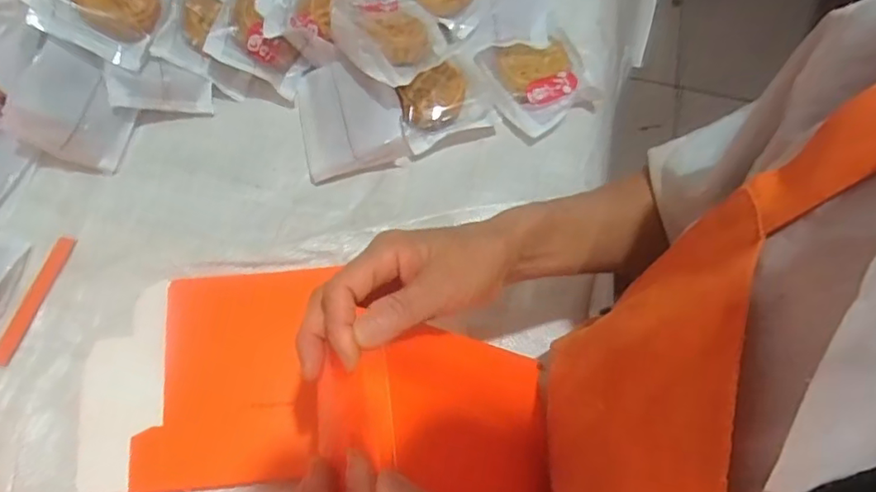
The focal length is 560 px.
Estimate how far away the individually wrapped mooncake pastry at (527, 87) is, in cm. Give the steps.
Edges: (494, 44), (541, 137)
True size: about 9.6 cm
Apparent size = sqrt((541 - 494)^2 + (137 - 44)^2) = 104 px
Depth = focal length * true size / apparent size = 560 * 9.6 / 104 = 51.7 cm
